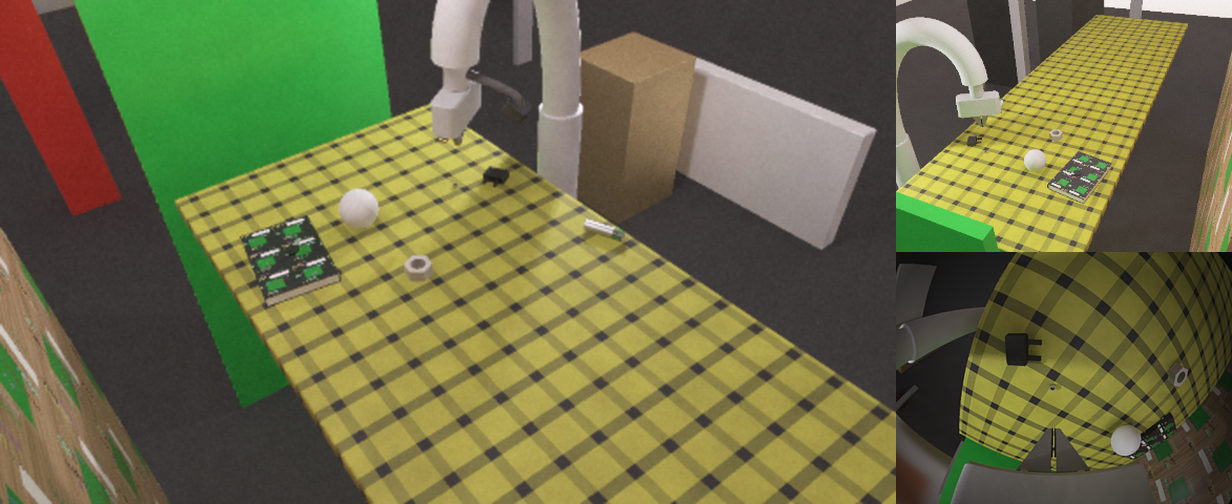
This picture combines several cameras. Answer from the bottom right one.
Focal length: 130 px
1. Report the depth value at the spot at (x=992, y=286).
From the lens, the spot at (x=992, y=286) is about 749 mm away.
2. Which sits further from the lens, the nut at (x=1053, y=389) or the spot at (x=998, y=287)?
Depth comparison of the spot at (x=998, y=287) and the nut at (x=1053, y=389): the farther is the nut at (x=1053, y=389).
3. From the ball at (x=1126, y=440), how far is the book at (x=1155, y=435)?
Going straight from the ball at (x=1126, y=440) to the book at (x=1155, y=435) covers 149 mm.
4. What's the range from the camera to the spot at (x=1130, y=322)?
The camera sees the spot at (x=1130, y=322) at a depth of 156 mm.
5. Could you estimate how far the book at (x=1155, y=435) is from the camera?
The distance between the lens and the book at (x=1155, y=435) is 270 mm.
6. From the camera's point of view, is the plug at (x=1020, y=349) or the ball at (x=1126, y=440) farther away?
Looking at the ball at (x=1126, y=440) and the plug at (x=1020, y=349), the one further back is the ball.
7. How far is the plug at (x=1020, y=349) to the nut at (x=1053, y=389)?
The distance from the plug at (x=1020, y=349) to the nut at (x=1053, y=389) is 81 mm.
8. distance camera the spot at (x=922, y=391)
The picture puts the spot at (x=922, y=391) at a depth of 1186 mm.
